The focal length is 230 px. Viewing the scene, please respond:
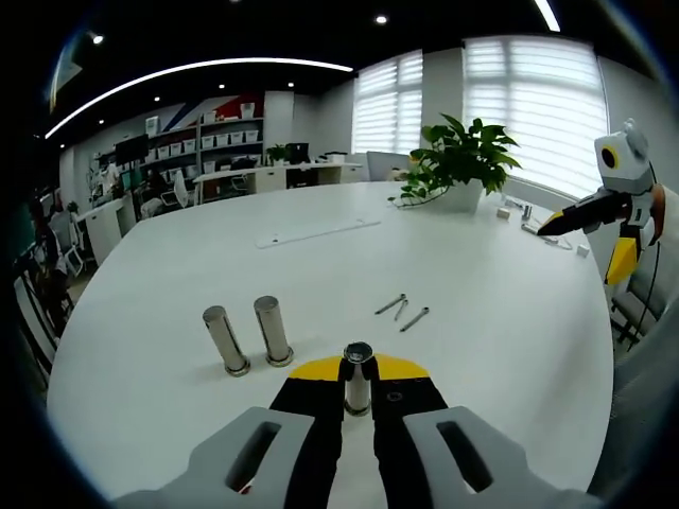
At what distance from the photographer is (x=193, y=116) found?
333.7 cm

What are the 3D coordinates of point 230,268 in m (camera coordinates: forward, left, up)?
(0.323, 0.199, -0.015)

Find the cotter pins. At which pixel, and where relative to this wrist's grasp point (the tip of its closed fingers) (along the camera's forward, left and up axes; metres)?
(404, 303), offset (0.151, -0.057, 0.005)

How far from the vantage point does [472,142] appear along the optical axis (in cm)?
64.6

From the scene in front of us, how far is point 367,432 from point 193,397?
0.147m

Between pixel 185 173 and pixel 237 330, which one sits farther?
pixel 185 173

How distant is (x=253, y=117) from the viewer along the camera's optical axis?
3881mm

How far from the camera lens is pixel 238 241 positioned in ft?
1.389

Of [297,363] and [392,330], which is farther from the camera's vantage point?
[392,330]

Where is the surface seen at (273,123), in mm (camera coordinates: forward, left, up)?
(4205, 1850, 3084)

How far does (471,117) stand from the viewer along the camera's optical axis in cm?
197.8

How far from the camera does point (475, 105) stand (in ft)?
6.149

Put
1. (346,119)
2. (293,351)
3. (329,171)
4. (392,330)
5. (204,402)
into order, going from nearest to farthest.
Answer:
(204,402) < (293,351) < (392,330) < (329,171) < (346,119)

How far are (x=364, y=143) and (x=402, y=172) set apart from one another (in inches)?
101.62

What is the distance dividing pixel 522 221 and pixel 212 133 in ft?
17.278

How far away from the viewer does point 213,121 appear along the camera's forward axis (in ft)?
11.144

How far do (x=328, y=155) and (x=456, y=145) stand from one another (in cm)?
321.2

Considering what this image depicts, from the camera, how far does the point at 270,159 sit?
2928mm
